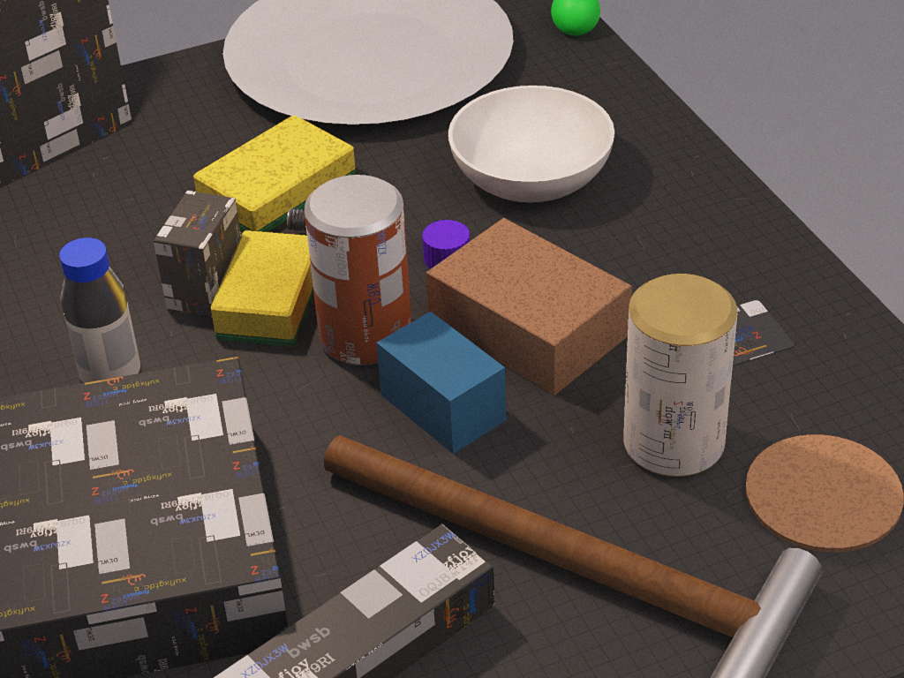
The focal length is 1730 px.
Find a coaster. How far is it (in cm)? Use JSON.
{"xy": [824, 493], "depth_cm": 109.4}
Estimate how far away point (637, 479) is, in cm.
111.5
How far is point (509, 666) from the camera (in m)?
1.008
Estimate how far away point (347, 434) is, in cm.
115.5
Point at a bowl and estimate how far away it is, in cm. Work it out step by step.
Pixel: (531, 142)
Edges: (449, 143), (612, 143)
Apparent span = 612 − 449 = 163 px
Physical span ≈ 12.6 cm
Distance = focal length × physical span / apparent span = 1730 × 12.6 / 163 = 133.7 cm
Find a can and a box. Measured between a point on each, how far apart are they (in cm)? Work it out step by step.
Can: pixel (678, 373), depth ≈ 105.0 cm
Box: pixel (197, 251), depth ≈ 121.0 cm
Offset across the image ≈ 32.7 cm
Depth offset = 121.0 − 105.0 = 16.0 cm
Total distance = √(offset across the image² + depth offset²) = √(32.7² + 16.0²) = 36.4 cm
